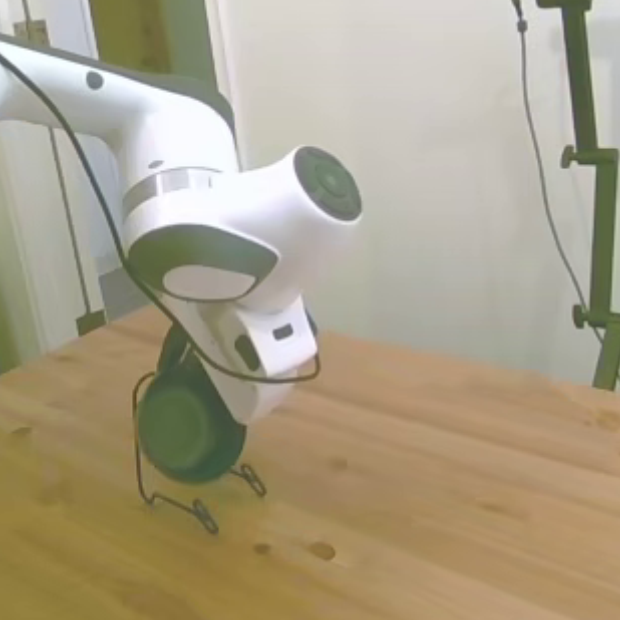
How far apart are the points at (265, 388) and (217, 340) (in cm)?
7.0
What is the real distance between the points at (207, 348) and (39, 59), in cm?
31.5
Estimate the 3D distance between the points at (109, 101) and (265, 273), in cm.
17.4
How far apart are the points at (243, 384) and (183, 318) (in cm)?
9.2
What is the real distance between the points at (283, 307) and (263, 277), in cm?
8.1
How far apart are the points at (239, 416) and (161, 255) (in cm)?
22.8
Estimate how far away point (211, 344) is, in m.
0.730
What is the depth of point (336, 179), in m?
0.605
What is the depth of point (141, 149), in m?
0.599
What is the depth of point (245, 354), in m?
0.672
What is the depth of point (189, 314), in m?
0.745
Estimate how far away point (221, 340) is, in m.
0.722
